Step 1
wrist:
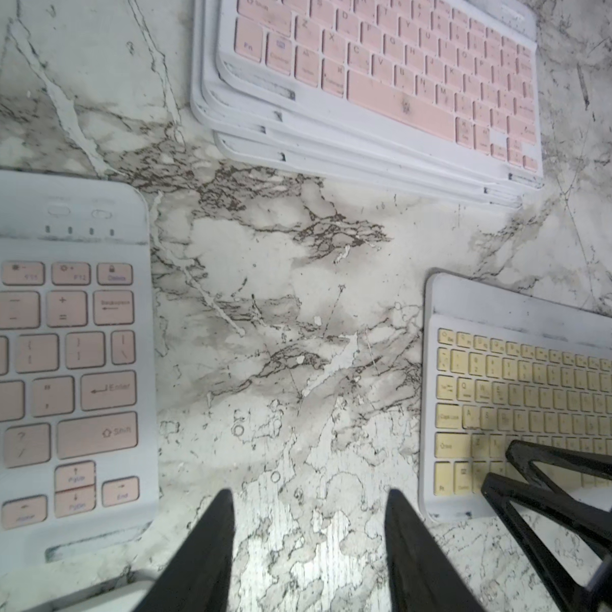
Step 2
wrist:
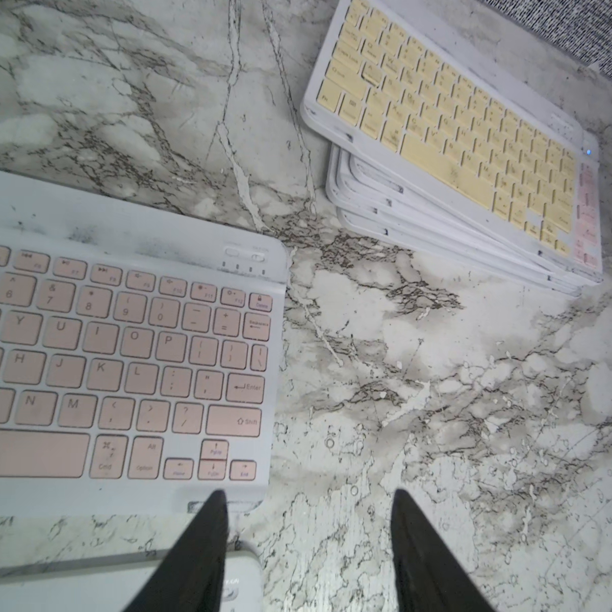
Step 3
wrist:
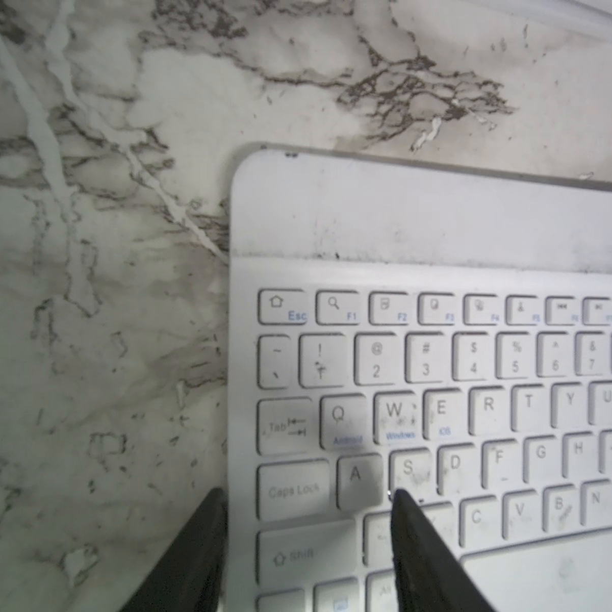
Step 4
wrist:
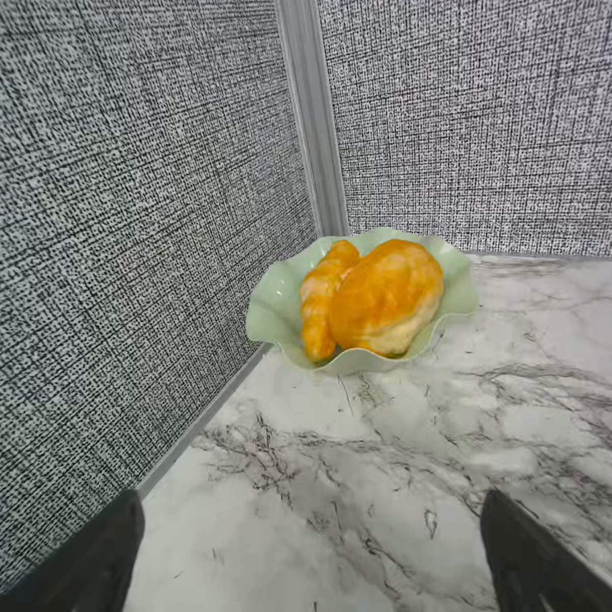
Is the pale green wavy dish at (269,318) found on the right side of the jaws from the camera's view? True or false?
False.

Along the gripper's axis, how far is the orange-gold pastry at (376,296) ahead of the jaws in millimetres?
Approximately 183 mm.

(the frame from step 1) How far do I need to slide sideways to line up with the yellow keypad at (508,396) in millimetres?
It comes to 146 mm to the right.

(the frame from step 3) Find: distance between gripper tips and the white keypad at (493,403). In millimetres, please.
Distance is 63 mm.

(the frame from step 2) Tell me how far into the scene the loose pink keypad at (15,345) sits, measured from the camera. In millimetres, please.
It's roughly 160 mm from the lens.

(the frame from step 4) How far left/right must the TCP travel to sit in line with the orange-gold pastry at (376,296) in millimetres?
It's 57 mm to the right.

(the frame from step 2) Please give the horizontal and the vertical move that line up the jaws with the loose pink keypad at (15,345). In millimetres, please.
Correction is 135 mm to the left and 2 mm up.

